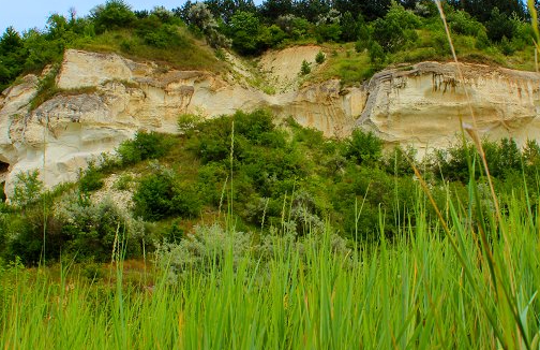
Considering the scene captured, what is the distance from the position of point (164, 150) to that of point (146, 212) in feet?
15.6

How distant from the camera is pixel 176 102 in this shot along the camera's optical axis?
2295cm

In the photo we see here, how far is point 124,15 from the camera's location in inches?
1021

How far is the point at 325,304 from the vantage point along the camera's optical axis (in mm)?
1501

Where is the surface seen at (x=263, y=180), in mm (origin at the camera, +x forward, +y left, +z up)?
(18686, 226, -191)

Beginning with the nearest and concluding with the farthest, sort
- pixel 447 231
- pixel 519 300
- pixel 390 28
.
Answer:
pixel 447 231 < pixel 519 300 < pixel 390 28

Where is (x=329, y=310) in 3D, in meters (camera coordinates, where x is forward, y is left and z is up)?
(1.49, -0.16, -0.36)

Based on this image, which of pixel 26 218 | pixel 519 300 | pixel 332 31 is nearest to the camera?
pixel 519 300

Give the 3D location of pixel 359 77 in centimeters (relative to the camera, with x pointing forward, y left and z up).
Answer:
(2414, -392, 425)

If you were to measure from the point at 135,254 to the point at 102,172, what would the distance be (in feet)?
24.6

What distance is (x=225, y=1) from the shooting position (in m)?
40.4

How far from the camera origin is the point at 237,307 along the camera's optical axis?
68.7 inches

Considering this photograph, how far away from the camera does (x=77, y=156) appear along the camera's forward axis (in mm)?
20275

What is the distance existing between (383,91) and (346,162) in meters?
3.62

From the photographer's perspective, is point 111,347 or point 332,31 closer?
point 111,347

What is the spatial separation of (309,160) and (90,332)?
18.6m

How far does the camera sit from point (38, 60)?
24.7 m

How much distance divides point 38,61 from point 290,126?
11.4 meters

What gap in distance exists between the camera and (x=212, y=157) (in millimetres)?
20583

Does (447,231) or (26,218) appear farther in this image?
(26,218)

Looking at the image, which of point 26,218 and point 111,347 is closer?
point 111,347

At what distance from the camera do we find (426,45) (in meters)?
23.7

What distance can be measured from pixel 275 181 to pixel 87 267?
8803mm
